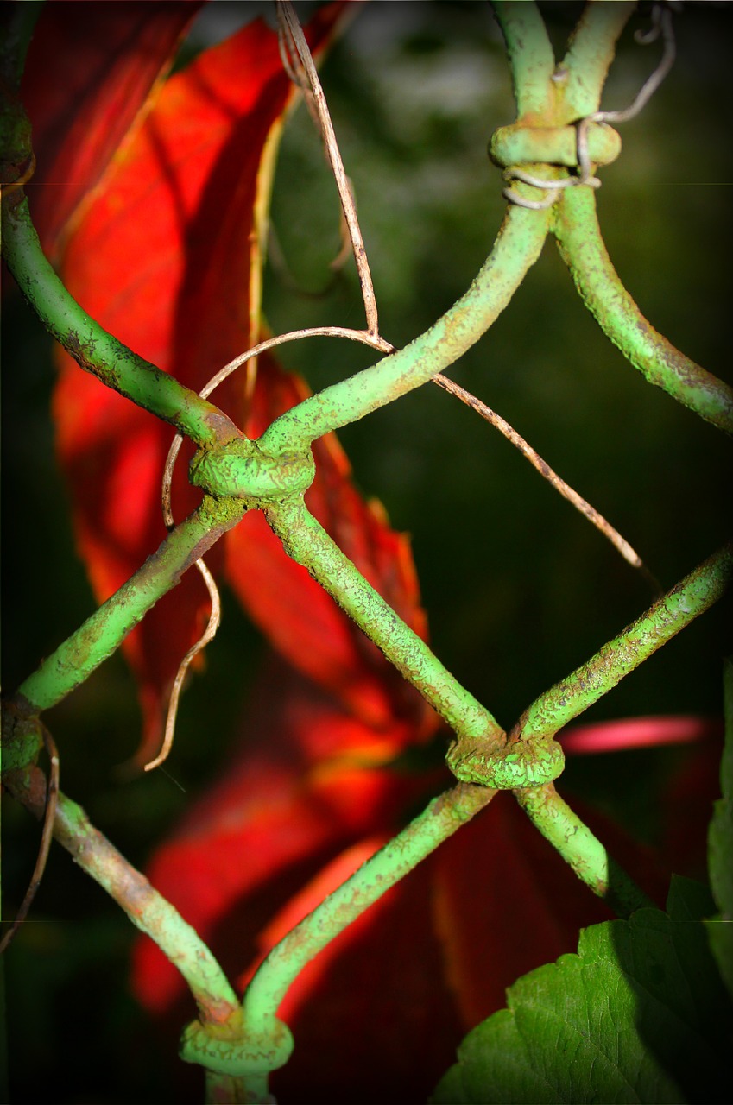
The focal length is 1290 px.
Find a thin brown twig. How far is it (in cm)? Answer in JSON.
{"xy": [170, 518], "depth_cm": 18.9}
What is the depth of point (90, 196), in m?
0.24
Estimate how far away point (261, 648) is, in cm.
26.2
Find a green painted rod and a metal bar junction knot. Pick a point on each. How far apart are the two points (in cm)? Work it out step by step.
Green painted rod: at (424, 347), depth ≈ 16.1 cm
Metal bar junction knot: at (251, 472), depth ≈ 16.7 cm
Gap in the image plane ≈ 2.7 cm
Depth gap = 16.7 − 16.1 = 0.6 cm
Distance = √(gap in the image plane² + depth gap²) = √(2.7² + 0.6²) = 2.8 cm
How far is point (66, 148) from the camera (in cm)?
23.2
